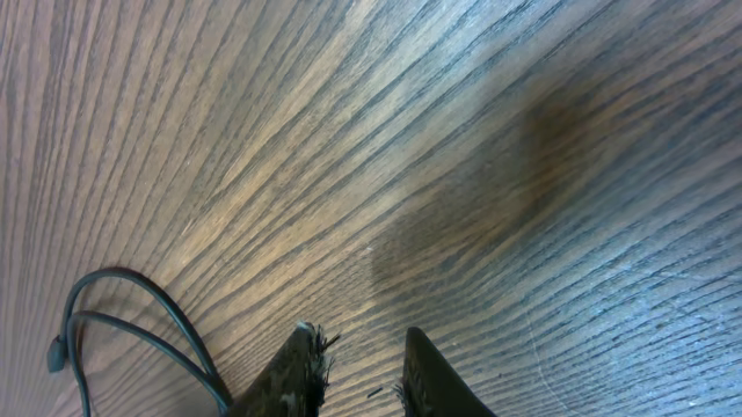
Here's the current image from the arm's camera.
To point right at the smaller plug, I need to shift two hundred eleven millimetres left and one hundred twenty-three millimetres down.
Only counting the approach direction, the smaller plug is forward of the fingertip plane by one hundred seventeen millimetres.
